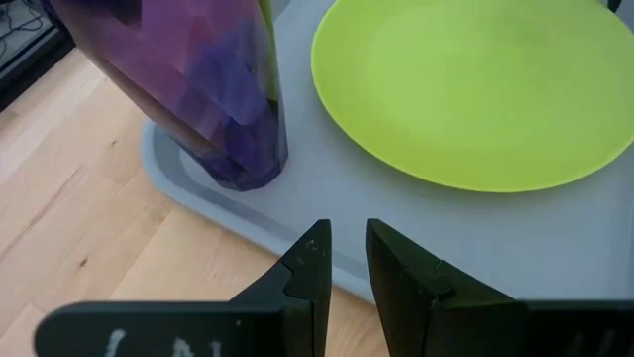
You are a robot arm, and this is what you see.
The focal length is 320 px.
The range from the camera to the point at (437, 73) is 26 centimetres.
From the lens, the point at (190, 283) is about 21 centimetres away.
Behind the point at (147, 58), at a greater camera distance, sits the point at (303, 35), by 19 centimetres.
